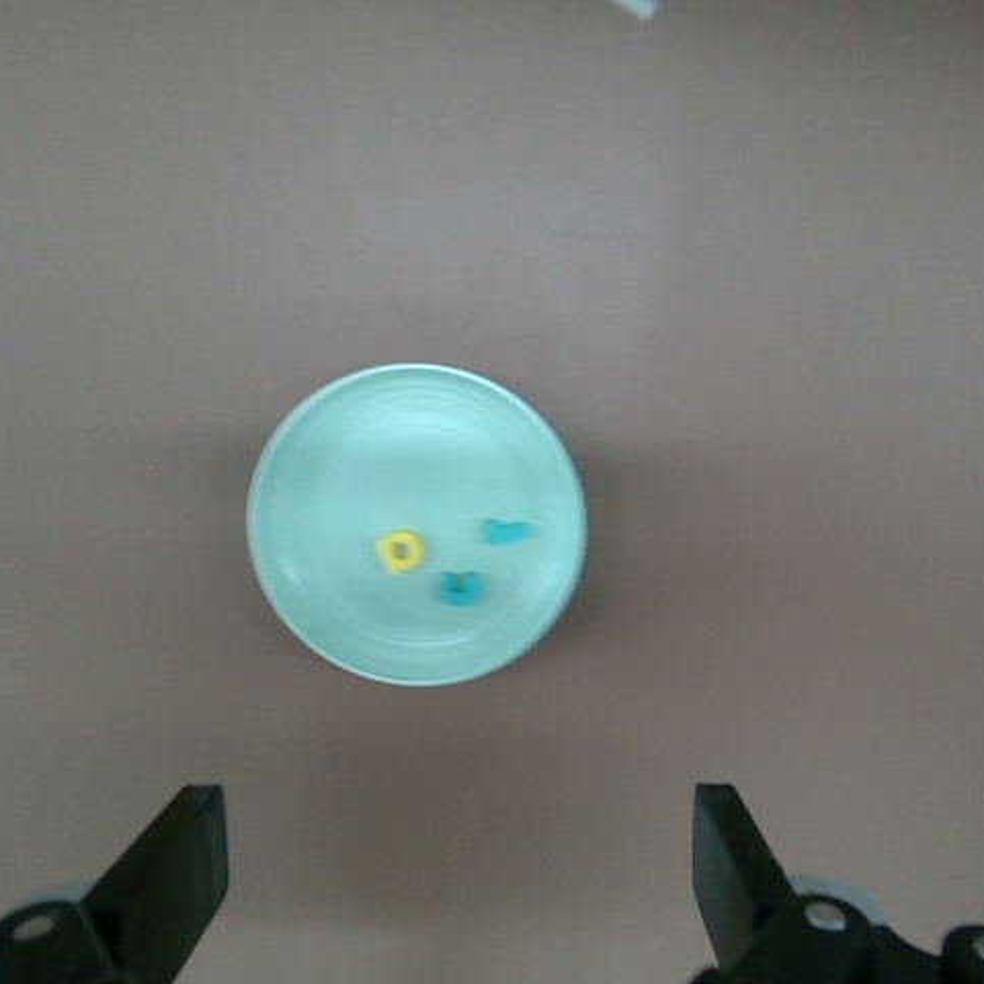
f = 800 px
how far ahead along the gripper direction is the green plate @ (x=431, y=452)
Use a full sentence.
Along the tool axis, the green plate @ (x=431, y=452) sits beyond the tool tip by 32.8 centimetres.
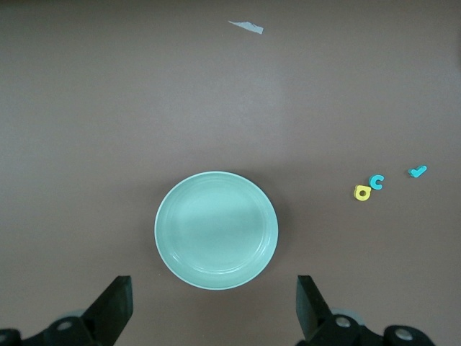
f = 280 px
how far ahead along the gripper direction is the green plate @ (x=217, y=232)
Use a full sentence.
Along the tool axis, the green plate @ (x=217, y=232) sits beyond the tool tip by 29.9 centimetres.
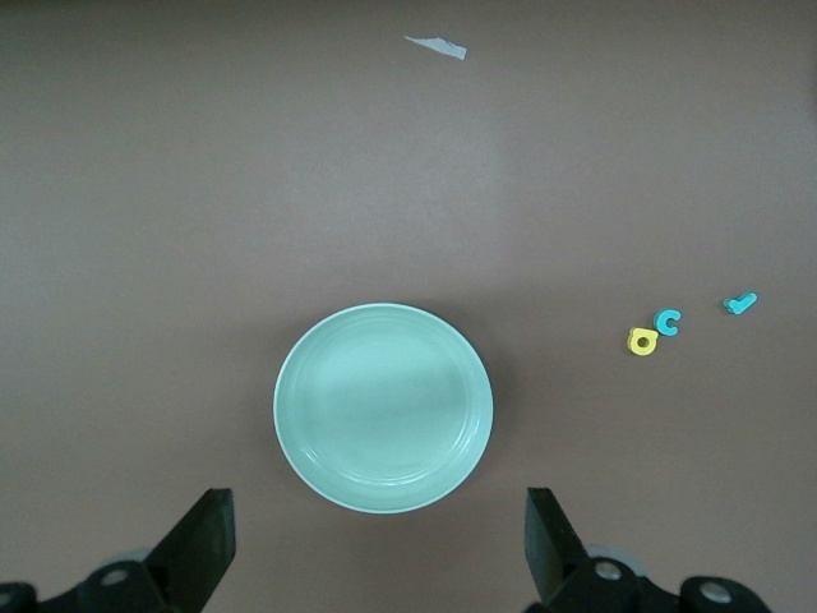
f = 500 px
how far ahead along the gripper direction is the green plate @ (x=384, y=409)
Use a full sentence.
Along the tool axis, the green plate @ (x=384, y=409) sits beyond the tool tip by 29.9 centimetres.
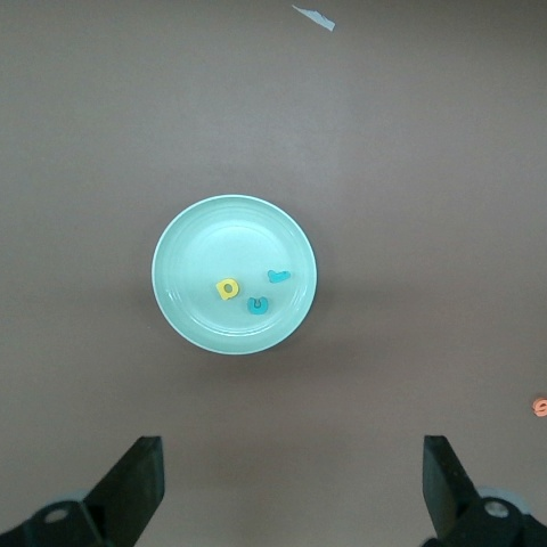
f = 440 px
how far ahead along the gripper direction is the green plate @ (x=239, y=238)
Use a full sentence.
Along the tool axis, the green plate @ (x=239, y=238) sits beyond the tool tip by 39.6 centimetres.
